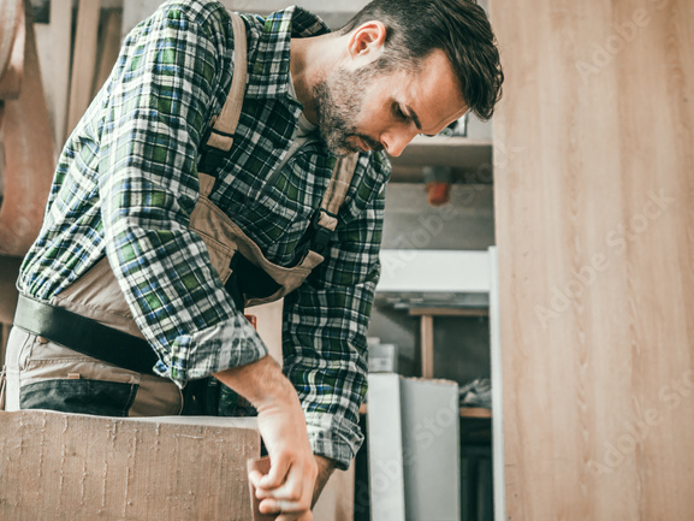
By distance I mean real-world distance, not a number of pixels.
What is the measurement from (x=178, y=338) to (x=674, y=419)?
1.83 metres

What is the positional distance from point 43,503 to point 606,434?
1781 mm

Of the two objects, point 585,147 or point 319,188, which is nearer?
point 319,188

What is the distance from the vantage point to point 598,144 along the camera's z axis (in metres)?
2.40

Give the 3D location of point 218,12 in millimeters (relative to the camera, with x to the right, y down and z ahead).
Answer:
(-191, -368, 1104)

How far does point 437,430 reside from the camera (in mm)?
2516

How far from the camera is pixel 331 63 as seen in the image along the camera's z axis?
122cm

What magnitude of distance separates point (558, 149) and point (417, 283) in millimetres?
644

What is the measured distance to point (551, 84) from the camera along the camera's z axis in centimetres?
243

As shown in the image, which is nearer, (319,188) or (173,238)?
(173,238)

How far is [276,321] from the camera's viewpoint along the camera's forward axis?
2471mm

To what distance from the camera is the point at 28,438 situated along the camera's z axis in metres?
0.92

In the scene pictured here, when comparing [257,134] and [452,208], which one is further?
[452,208]

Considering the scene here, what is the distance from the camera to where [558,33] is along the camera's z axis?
245cm

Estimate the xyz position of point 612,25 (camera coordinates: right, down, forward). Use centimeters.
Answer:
(85, -76, 245)

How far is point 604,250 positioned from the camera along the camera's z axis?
2350 mm

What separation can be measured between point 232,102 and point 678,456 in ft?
5.90

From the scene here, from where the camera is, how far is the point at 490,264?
8.42 ft

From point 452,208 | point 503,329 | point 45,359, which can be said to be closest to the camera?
point 45,359

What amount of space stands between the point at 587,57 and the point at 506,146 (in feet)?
1.31

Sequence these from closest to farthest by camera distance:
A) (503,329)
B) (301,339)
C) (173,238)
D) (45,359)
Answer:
(173,238) < (45,359) < (301,339) < (503,329)

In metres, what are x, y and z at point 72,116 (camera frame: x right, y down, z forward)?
(-0.99, -0.52, 2.66)

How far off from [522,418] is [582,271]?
1.58 feet
